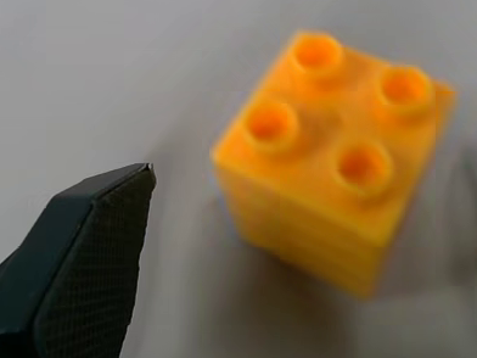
To fit around the orange cube, the fingers should spread 3.3 cm.
